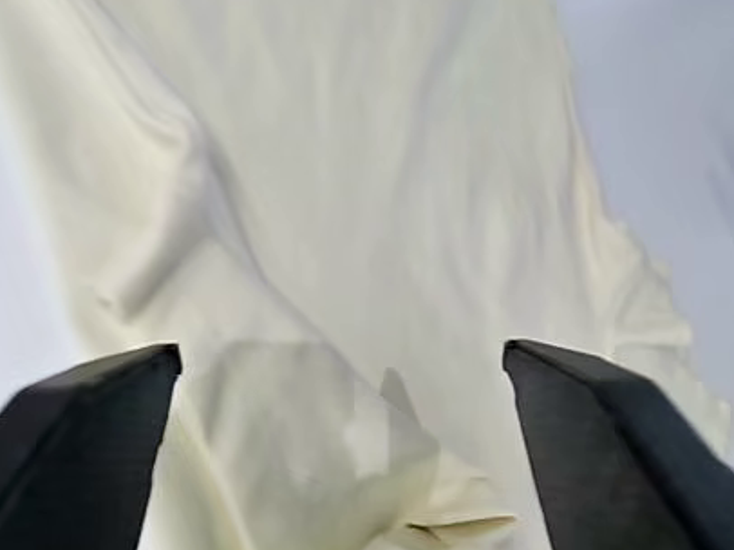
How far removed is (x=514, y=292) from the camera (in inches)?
10.40

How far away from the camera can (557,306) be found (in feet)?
0.899

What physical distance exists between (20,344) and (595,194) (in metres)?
0.283

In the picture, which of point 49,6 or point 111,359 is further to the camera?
point 49,6

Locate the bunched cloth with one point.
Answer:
[331,489]

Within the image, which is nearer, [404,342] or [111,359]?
[111,359]

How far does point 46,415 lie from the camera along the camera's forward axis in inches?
2.59

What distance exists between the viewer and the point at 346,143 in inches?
9.61

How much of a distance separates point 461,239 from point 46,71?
0.170 meters

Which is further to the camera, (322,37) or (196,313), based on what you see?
(322,37)

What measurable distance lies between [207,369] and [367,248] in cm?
8.8

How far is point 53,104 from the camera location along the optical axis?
0.629ft

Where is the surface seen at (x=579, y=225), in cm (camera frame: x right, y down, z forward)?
(11.5, -2.6, 29.9)

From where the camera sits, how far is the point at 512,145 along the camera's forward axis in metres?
0.293

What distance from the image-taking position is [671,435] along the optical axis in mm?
61

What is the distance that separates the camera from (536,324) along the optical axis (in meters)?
0.264

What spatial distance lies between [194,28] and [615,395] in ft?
0.706

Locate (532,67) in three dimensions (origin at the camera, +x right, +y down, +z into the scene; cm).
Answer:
(9.1, -11.2, 31.8)
